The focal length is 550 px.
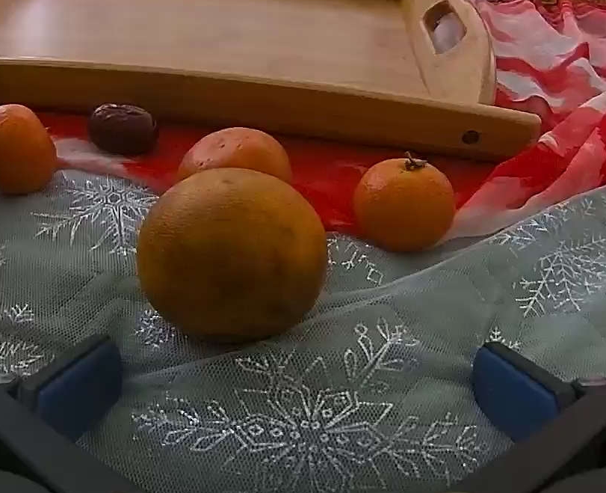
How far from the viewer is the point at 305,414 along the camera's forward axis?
0.137 metres

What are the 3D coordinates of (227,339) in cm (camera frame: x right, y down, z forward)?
(-2.0, 2.5, 14.6)

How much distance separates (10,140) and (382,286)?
139 mm

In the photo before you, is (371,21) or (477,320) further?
(371,21)

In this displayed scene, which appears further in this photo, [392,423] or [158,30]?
[158,30]

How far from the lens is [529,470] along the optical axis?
64 mm

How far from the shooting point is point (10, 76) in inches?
9.02

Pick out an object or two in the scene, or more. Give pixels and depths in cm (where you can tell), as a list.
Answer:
- stemmed mandarin [403,203]: 18.6 cm
- large orange [232,252]: 13.3 cm
- wooden tray [227,35]: 32.0 cm
- red-and-white scarf [601,87]

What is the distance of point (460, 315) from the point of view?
16.3cm

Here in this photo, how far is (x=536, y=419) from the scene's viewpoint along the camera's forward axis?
101 mm

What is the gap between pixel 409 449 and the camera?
132 mm

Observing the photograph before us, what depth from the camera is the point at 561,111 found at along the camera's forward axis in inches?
11.75

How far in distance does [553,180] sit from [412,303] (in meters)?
0.106

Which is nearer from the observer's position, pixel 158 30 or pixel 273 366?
pixel 273 366

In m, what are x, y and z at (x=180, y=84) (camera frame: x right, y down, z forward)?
(-0.053, -0.070, 0.230)

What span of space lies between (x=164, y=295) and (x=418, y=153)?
0.151m

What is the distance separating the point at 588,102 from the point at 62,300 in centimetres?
31.0

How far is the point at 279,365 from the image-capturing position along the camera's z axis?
0.475 feet
